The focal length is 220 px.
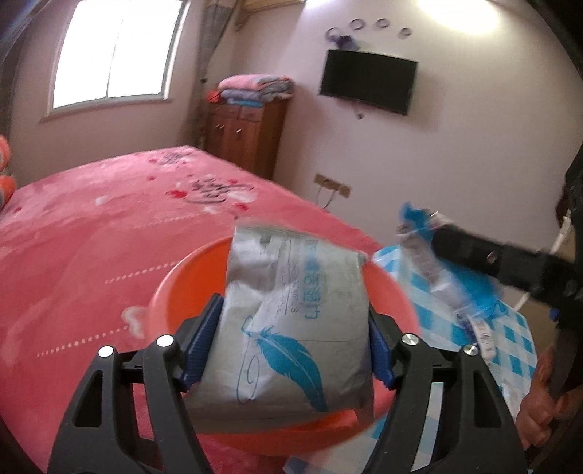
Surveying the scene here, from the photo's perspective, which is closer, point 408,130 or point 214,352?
point 214,352

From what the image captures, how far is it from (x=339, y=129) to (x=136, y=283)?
169.4cm

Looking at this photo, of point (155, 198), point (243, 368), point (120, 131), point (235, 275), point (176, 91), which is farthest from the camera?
point (176, 91)

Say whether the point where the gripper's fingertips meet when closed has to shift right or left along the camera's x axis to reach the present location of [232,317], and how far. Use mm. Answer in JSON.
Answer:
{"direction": "left", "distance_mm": 24}

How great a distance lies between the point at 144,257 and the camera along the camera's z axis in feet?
1.543

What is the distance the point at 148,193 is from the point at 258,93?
1286 mm

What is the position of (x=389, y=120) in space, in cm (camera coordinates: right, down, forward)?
(71.7, -83.6, 130.9)

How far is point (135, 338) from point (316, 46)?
2.210m

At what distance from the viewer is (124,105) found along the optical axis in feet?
4.993

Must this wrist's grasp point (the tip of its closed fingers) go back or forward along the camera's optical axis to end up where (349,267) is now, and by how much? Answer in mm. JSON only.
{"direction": "back", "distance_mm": 21}

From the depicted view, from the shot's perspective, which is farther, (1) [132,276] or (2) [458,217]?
(2) [458,217]

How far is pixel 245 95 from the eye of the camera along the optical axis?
5.284ft

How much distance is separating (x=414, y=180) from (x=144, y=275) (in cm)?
159.3

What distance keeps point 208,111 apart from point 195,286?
2.527m

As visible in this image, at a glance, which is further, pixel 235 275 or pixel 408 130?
pixel 408 130

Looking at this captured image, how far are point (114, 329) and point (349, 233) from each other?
2.469 feet

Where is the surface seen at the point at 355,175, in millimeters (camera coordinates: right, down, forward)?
(521, -486, 1639)

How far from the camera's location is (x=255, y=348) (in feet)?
0.263

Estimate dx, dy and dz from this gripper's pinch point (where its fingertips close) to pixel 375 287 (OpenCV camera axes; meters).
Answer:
(0.092, 0.017, 0.090)

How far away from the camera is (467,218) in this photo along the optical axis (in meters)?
1.155

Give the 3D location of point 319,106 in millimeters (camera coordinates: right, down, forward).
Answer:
(257, -1097, 1621)

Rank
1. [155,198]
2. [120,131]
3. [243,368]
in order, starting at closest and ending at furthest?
[243,368] < [155,198] < [120,131]

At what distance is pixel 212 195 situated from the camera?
81.7cm

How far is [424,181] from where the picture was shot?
4.251 ft

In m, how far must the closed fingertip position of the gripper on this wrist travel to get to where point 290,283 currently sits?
0.031

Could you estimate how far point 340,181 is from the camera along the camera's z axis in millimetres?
1741

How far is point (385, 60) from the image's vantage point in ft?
3.485
